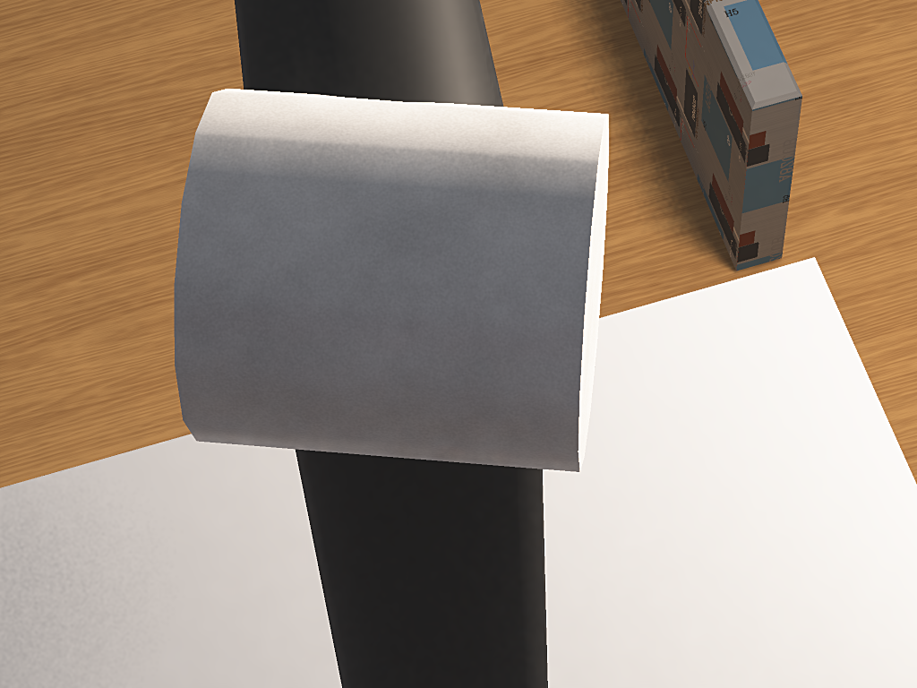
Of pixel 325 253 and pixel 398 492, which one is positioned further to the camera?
pixel 398 492

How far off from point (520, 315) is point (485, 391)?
22 mm

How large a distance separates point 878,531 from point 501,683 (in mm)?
500

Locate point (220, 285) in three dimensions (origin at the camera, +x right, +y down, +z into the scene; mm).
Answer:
(-58, -14, 610)

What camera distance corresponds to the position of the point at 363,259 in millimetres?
607

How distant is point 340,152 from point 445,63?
0.208 ft

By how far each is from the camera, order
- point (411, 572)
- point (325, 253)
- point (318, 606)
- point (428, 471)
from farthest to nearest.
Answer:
point (318, 606), point (411, 572), point (428, 471), point (325, 253)

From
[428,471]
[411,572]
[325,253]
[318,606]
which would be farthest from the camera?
[318,606]

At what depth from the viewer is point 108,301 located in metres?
2.449

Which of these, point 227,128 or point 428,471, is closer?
point 227,128

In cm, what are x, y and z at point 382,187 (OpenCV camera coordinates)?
(-1.8, -3.8, 61.1)

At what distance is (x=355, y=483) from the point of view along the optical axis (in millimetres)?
680

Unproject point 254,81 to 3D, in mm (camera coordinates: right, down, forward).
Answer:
(-56, -72, 691)

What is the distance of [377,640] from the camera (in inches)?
30.19

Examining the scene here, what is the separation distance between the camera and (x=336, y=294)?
0.607 meters

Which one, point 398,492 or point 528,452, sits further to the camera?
point 398,492

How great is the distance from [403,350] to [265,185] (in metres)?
0.053

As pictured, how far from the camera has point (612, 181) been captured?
2495 mm

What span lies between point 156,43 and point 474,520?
1967mm

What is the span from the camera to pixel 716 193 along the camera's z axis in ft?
7.940

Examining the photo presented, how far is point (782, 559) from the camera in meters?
1.257

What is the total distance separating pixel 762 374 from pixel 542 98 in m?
1.269

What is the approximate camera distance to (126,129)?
8.374 ft
